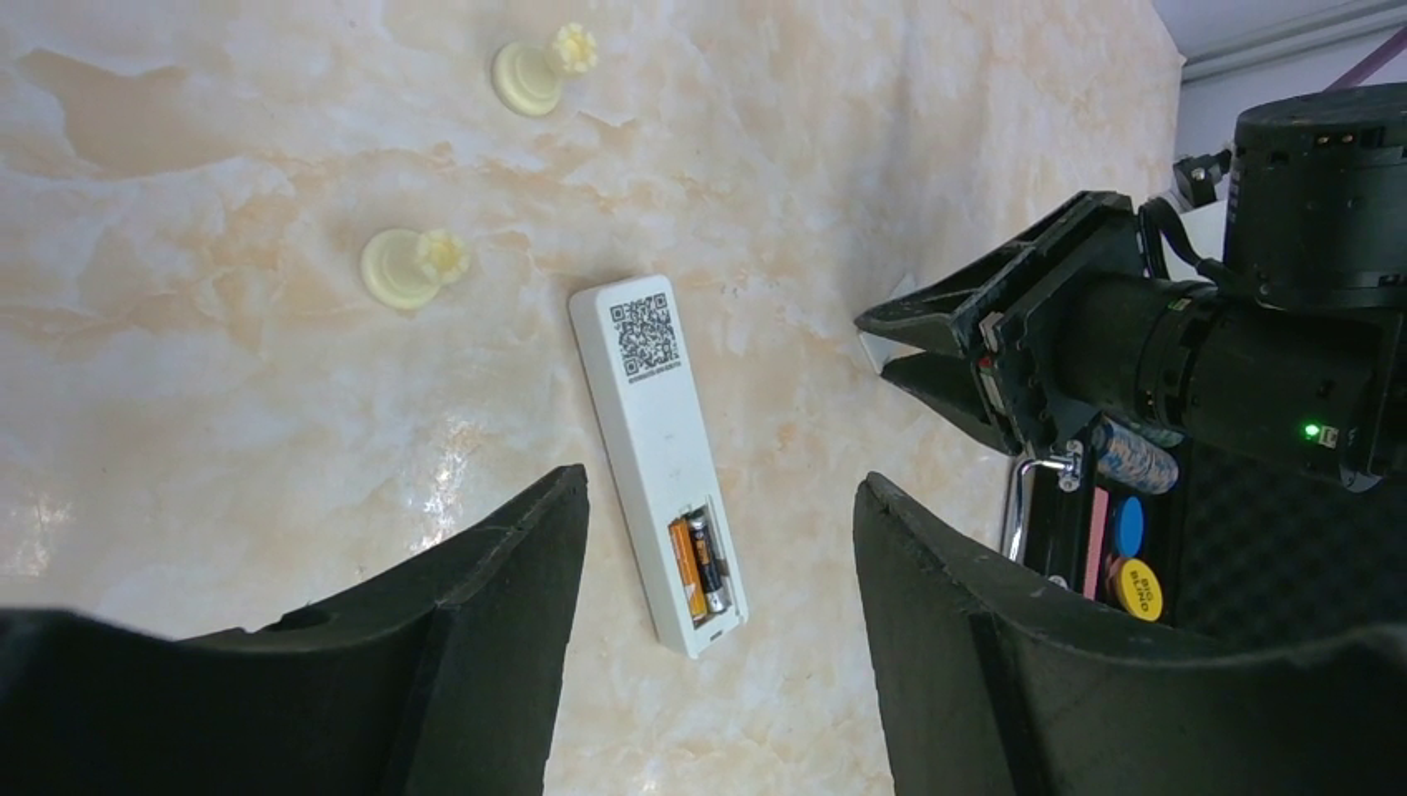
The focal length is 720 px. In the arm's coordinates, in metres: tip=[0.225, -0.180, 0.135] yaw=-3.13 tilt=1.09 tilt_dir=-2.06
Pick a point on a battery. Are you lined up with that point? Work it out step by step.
Battery: at (676, 526)
Where the gripper would land, going straight down: (464, 460)
Error right in the image ≈ 0.076 m
Error up in the image ≈ -0.028 m
Image right, in the arm's axes = (cos(yaw), sin(yaw)) = (cos(-3.13), sin(-3.13)) = (-1.000, -0.012)
Image up, in the arm's axes = (-sin(yaw), cos(yaw)) = (0.012, -1.000)
Move = error right × image right + error up × image up = 0.076 × (-1.000, -0.012) + (-0.028) × (0.012, -1.000) = (-0.076, 0.027) m
Target = tip + move = (0.225, -0.180) + (-0.076, 0.027) = (0.149, -0.153) m
Length of the move = √((-0.076)² + 0.027²) = 0.081 m
Lined up (within 0.02 m)? 0.081 ≥ 0.02, so no
